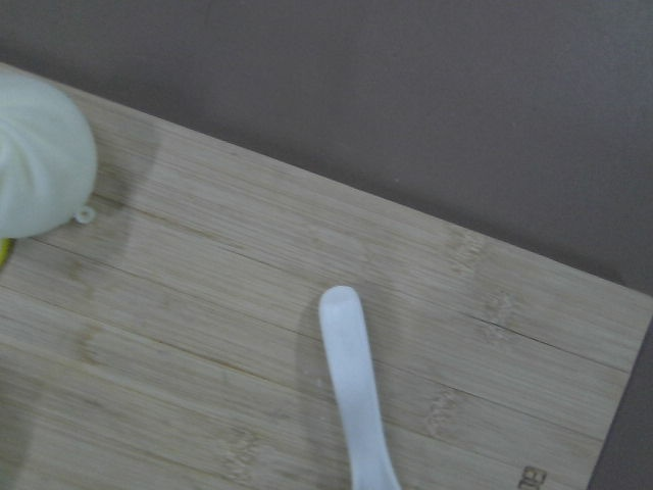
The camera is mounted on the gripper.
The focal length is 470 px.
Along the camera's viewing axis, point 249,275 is 7.7in out.
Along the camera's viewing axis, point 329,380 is 7.8in out.
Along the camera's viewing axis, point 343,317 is 7.3in out.
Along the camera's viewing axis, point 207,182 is 7.6in out.
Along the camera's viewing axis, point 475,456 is 7.9in out.
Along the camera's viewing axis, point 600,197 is 8.3in out.
